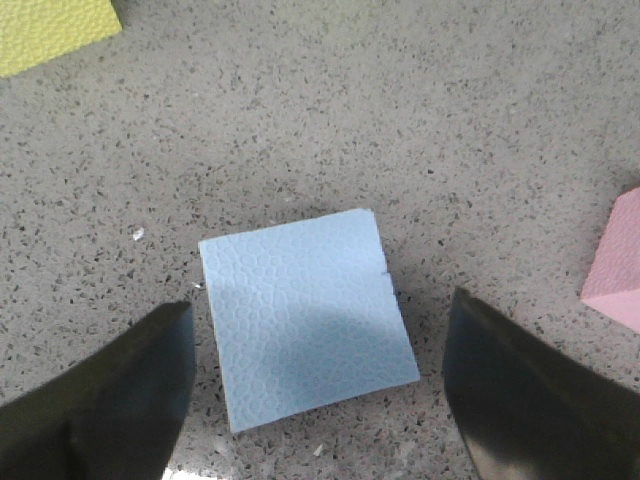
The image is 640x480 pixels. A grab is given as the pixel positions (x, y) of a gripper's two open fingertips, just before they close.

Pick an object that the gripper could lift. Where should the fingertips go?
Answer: [[191, 344], [403, 294]]

